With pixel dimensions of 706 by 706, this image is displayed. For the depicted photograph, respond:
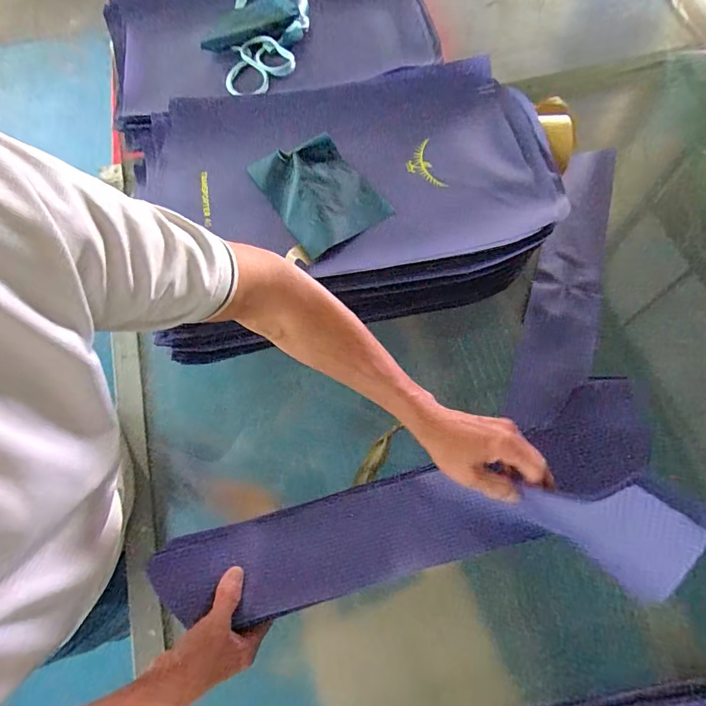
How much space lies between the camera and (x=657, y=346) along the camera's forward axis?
2.361ft

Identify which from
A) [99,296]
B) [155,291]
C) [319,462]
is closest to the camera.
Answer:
[99,296]

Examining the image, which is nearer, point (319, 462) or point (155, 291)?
point (155, 291)

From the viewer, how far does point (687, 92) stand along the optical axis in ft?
2.660

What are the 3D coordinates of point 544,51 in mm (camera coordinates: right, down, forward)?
(341, -536, 807)

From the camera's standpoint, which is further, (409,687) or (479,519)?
(409,687)

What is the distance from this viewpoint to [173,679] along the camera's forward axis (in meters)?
0.411

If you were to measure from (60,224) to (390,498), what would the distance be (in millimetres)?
423

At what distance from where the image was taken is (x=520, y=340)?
26.09 inches

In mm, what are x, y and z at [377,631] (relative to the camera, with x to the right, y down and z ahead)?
(38, 436, 708)

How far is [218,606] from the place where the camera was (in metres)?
0.460

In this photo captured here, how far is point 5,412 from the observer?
0.775 ft

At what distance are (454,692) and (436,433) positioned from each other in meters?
0.442

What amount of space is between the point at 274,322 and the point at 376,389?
122mm

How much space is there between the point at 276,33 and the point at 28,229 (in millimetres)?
737

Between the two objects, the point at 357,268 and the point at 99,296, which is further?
the point at 357,268

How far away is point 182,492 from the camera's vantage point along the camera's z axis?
66.5cm

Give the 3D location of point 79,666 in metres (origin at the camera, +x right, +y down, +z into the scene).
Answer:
(-0.426, 0.488, 0.705)

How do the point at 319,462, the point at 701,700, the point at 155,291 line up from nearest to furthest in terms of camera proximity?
1. the point at 155,291
2. the point at 701,700
3. the point at 319,462

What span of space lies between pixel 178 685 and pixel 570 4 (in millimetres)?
1168

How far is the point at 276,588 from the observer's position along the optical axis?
481mm

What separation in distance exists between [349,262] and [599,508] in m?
0.382

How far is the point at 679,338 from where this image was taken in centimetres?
70.8
